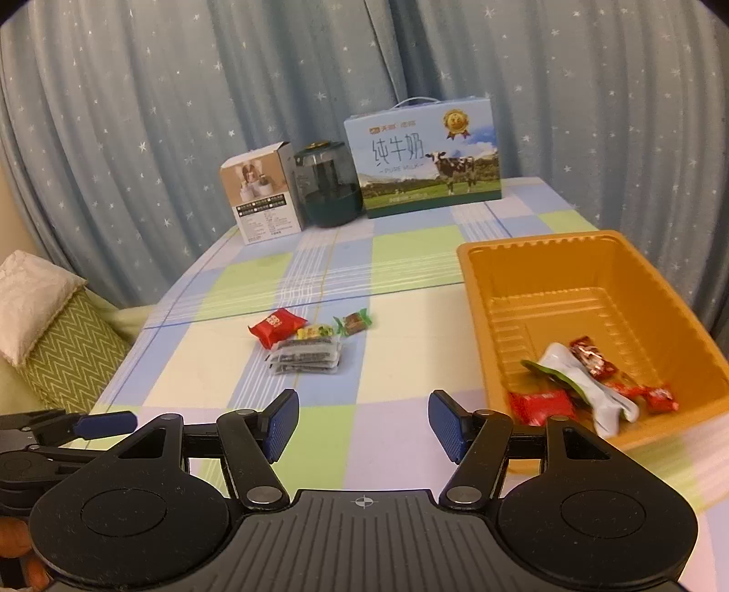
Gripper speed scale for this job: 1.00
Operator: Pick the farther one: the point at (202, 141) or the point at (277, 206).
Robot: The point at (202, 141)
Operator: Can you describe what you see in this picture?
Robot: Your black gripper is in front of a table with a checked cover, which holds an orange basket with packets in it, a few small packets in the middle, and two boxes and a dark jar near a starry grey-blue curtain.
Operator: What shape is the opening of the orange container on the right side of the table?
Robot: Rectangular with rounded corners
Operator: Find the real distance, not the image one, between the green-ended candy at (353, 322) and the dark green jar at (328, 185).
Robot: 0.361 m
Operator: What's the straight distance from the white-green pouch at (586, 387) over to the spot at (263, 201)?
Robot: 0.645 m
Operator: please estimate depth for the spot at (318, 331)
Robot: 0.403 m
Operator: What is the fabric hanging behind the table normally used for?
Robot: Covering a window or screening off a space
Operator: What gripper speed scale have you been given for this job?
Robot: 1.00
